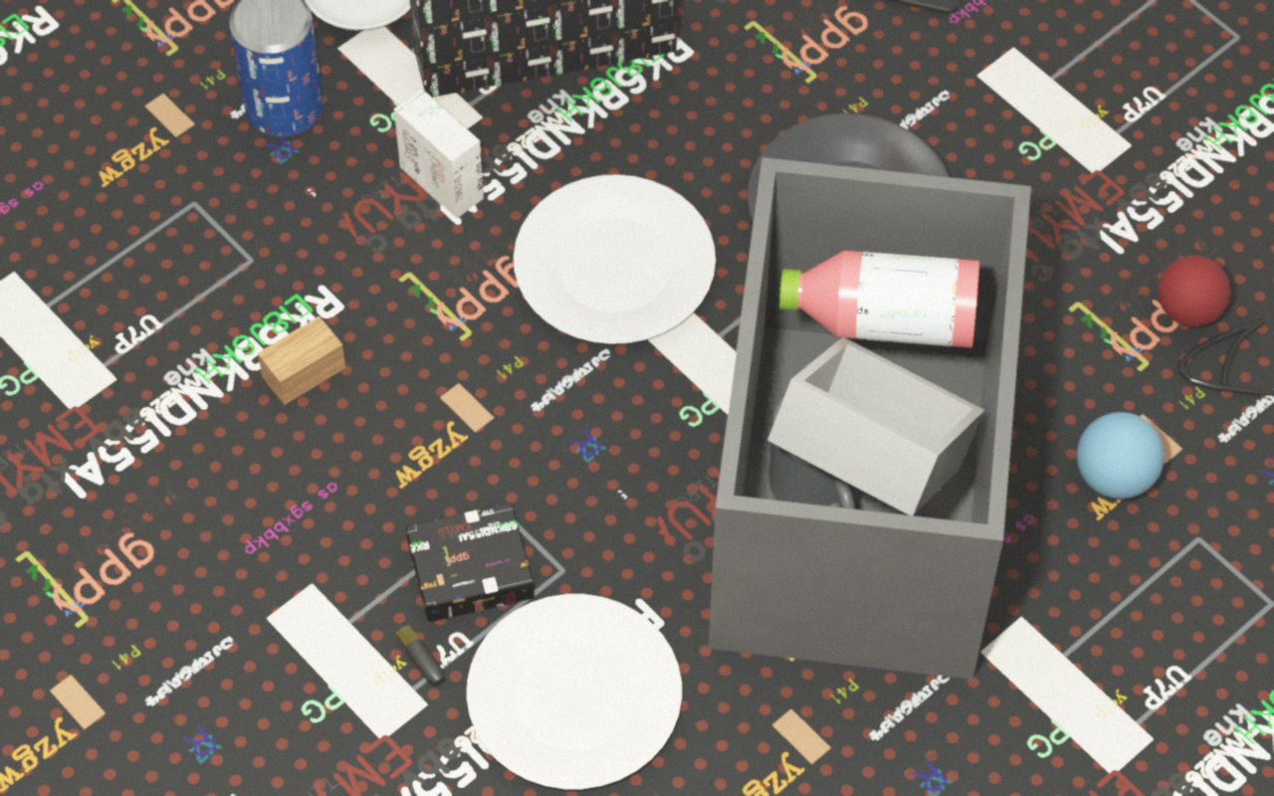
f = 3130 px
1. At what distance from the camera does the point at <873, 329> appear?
approximately 2.30m
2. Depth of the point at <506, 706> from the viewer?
approximately 2.33m
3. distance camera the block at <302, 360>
approximately 2.45m
